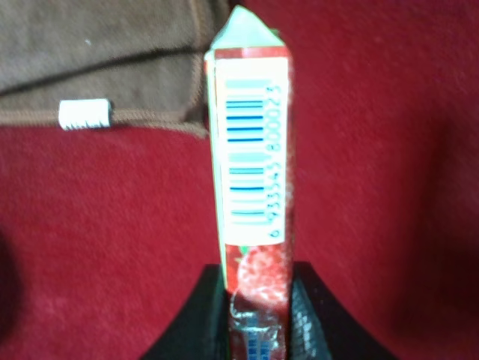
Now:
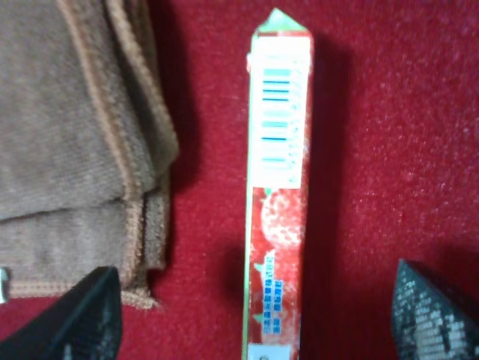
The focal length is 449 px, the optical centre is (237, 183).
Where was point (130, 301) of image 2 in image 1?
[191, 131]
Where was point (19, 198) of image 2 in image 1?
[130, 39]
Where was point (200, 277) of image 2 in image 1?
hidden
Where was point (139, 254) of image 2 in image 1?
[201, 93]
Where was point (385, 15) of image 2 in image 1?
out of view
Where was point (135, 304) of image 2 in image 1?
[194, 133]
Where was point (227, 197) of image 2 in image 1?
hidden
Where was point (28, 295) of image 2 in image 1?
[125, 119]
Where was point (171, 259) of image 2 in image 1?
hidden
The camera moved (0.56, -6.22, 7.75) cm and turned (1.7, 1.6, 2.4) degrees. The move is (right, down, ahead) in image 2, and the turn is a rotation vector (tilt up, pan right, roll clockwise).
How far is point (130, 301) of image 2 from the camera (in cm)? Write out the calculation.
Same point in image 1: (191, 131)
Lens distortion: small
With the camera's turn undone = (191, 131) rotated by (-1.7, -1.6, -2.4) degrees = (177, 147)
Shift in y = 147 − 301 = -154 px
Pixels from centre = 147 − 183 = -36 px
Depth = (focal length × move down − pixels from centre × move ahead) / shift = (449 × (-6.22) − (-36) × 7.75) / (-154) = (-2792.78 − (-279)) / (-154) = -2513.78 / (-154) = 16.3 cm
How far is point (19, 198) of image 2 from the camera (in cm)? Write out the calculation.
Same point in image 1: (130, 39)
Lens distortion: small
With the camera's turn undone = (130, 39) rotated by (-1.7, -1.6, -2.4) degrees = (112, 57)
Shift in y = 57 − 198 = -141 px
Pixels from centre = 57 − 183 = -126 px
Depth = (focal length × move down − pixels from centre × move ahead) / shift = (449 × (-6.22) − (-126) × 7.75) / (-141) = (-2792.78 − (-976.5)) / (-141) = -1816.28 / (-141) = 12.9 cm
